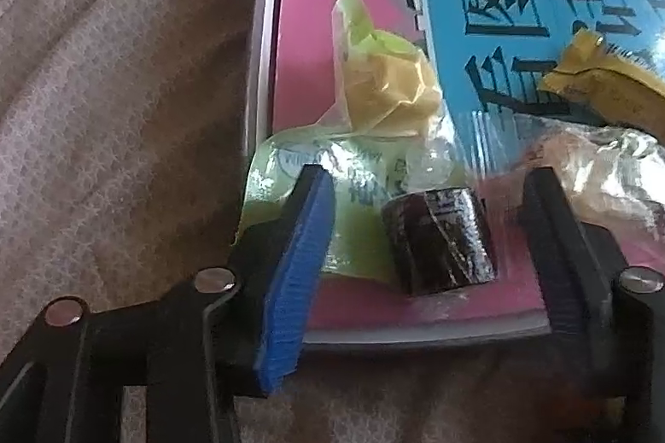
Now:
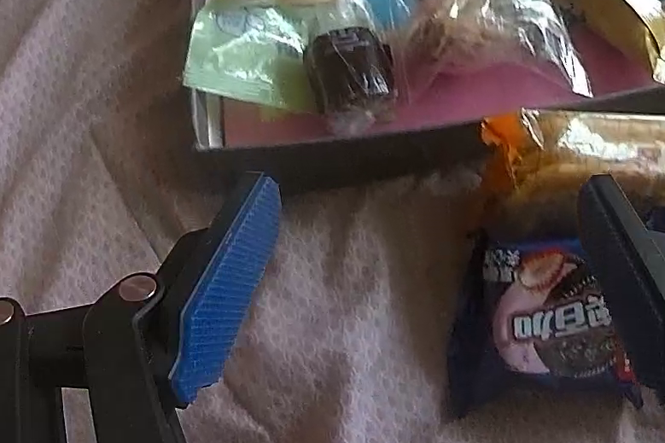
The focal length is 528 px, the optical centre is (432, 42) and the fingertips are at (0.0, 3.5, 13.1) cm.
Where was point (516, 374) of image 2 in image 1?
out of view
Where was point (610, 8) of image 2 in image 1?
out of view
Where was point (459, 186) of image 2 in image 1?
[547, 368]
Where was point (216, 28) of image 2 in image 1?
[278, 169]
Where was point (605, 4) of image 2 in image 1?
out of view
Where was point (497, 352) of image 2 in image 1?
out of view
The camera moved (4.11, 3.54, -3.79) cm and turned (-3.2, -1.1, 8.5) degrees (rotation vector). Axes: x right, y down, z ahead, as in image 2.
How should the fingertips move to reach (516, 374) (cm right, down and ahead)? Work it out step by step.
In image 1: out of view, so can't triangulate
Depth by eye ~ 13.2 cm
Right of the camera ~ 2.5 cm
Down from the camera ~ 9.8 cm
Offset = (right, down, depth) - fingertips = (2.5, 9.8, 13.2) - (0.0, 3.5, 13.1) = (2.5, 6.3, 0.1) cm
Would closing now pinch that exact spot? no
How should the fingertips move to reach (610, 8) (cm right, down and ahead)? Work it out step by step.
In image 1: out of view, so can't triangulate
Depth by eye ~ 20.3 cm
Right of the camera ~ 7.1 cm
Down from the camera ~ -1.4 cm
Offset = (right, down, depth) - fingertips = (7.1, -1.4, 20.3) - (0.0, 3.5, 13.1) = (7.1, -4.9, 7.2) cm
Would closing now pinch that exact spot? no
